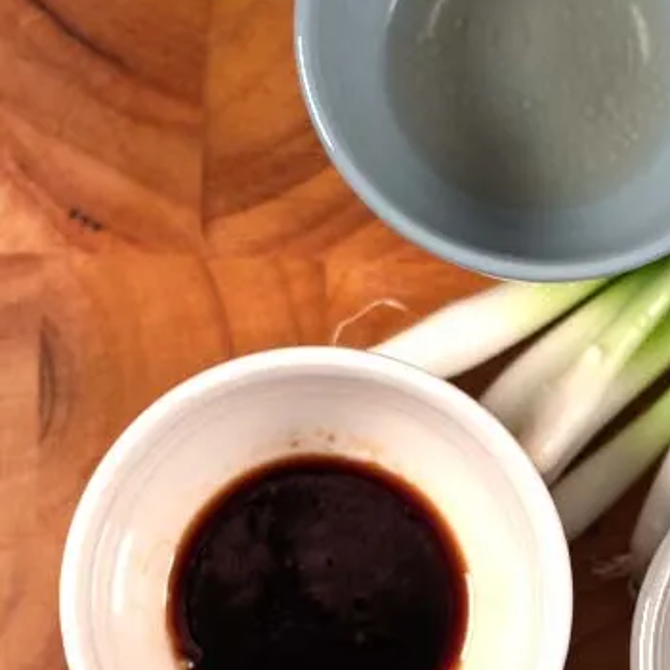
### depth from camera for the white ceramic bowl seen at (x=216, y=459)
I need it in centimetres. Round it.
49 cm

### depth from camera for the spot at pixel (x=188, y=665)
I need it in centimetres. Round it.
49 cm

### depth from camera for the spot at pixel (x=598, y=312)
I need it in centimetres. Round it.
50 cm

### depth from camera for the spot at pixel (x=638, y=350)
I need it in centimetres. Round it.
50 cm

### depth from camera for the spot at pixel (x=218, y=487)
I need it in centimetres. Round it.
49 cm

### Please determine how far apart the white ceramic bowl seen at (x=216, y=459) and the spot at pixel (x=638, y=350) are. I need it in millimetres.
80 mm

